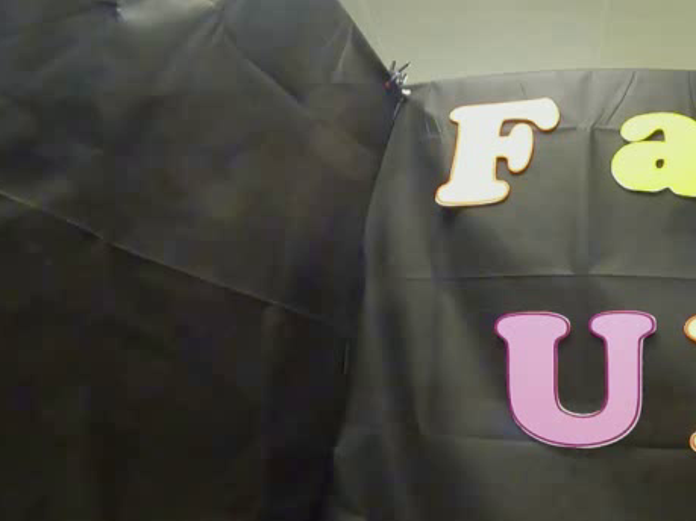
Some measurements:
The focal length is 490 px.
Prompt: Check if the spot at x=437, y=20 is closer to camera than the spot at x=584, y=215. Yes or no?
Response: no

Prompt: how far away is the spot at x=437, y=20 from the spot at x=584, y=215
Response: approx. 1.849 m

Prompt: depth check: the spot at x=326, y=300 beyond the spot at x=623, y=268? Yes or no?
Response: yes

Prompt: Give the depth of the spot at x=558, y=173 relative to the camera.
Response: approx. 0.932 m

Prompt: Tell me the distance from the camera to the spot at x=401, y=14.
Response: approx. 2.204 m

